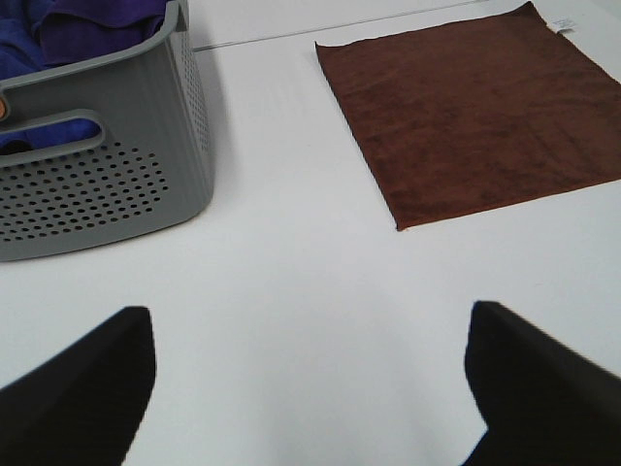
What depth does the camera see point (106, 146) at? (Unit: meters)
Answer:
Maybe 0.376 meters.
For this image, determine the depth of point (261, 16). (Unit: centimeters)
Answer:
It's roughly 75.0 centimeters from the lens.
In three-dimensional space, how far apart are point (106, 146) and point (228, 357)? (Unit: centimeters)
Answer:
roughly 19.3 centimeters
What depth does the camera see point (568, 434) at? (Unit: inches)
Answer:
That's 3.1 inches.
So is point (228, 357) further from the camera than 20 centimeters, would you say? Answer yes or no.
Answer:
yes
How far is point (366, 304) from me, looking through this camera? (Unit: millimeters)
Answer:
Somewhere near 409 millimeters.
